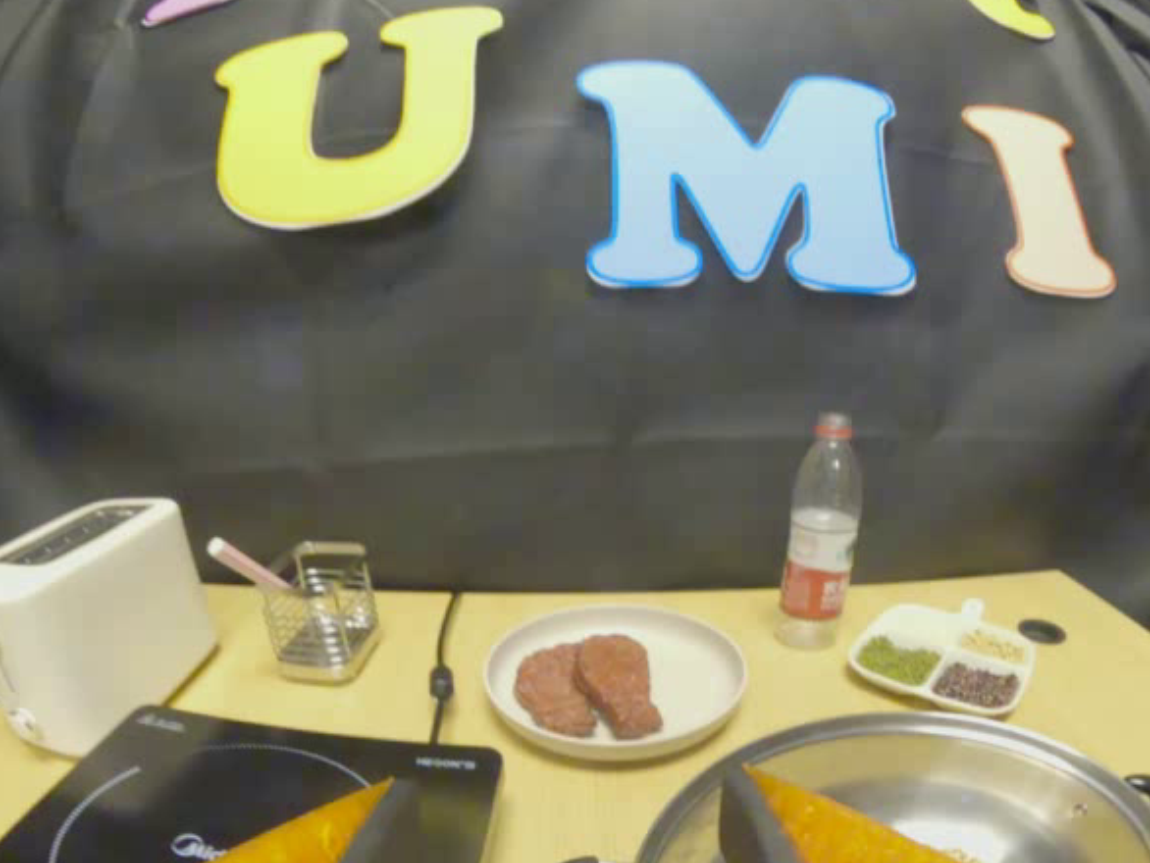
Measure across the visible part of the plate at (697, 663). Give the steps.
Real size ≈ 21.9 cm
Opposite edges: (485, 683), (744, 683)
Size in pixels = 744 - 485 = 259 px
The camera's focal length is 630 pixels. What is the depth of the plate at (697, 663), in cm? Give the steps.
Distance = focal length × real size / size in pixels = 630 × 21.9 / 259 = 53.3 cm
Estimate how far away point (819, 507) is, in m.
0.523
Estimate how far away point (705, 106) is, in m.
0.548
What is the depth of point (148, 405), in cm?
64.7
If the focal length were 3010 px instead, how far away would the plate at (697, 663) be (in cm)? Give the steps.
Distance = focal length × real size / size in pixels = 3010 × 21.9 / 259 = 254.5 cm
